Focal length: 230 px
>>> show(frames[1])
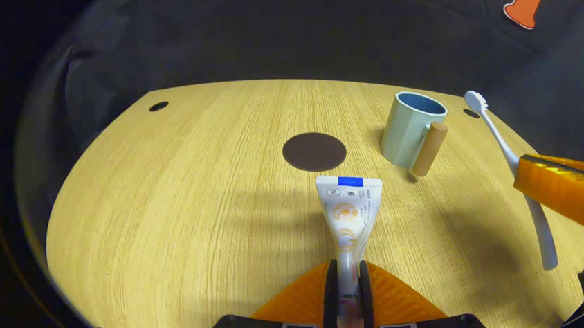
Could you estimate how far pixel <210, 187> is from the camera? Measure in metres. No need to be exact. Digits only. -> 0.29
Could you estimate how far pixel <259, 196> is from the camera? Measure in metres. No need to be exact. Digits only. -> 0.27
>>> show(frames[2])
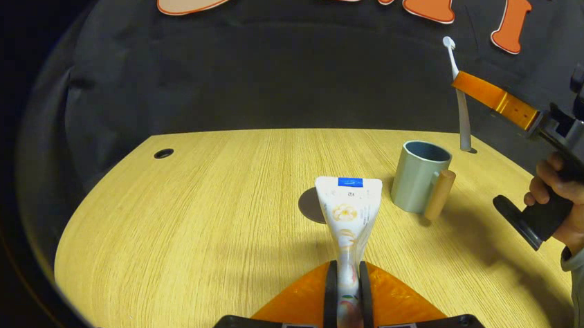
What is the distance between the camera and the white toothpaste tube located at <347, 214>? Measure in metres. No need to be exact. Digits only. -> 0.13
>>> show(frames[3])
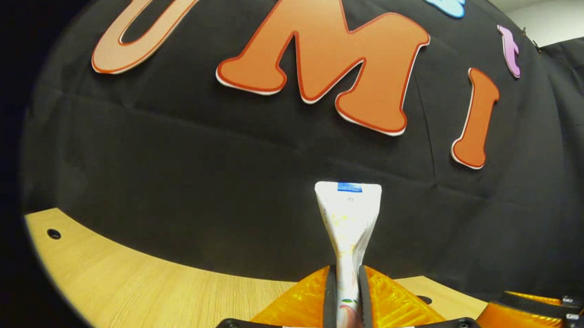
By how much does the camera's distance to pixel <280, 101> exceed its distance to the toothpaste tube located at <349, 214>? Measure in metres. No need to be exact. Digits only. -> 0.24
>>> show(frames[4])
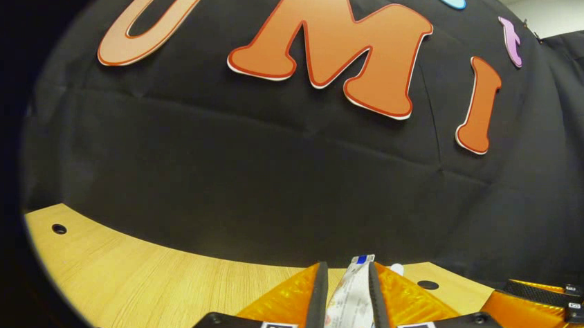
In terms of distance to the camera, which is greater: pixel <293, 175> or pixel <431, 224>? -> pixel <431, 224>
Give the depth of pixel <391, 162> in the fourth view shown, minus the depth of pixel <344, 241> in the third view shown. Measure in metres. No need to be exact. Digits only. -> 0.31
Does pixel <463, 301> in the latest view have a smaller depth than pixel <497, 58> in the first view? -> yes
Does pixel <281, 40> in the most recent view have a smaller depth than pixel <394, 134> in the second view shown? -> yes
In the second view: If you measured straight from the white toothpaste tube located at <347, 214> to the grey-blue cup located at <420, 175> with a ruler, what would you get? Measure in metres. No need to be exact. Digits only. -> 0.21
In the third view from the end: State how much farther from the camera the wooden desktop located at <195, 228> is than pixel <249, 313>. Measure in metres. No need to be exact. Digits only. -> 0.12
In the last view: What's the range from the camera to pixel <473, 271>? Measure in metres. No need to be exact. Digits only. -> 0.50
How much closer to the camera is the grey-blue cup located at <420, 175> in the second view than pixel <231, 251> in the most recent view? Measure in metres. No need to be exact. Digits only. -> 0.16
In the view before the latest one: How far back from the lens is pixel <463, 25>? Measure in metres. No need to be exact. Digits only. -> 0.40
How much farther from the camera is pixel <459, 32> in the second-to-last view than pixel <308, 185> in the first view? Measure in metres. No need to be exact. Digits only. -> 0.11
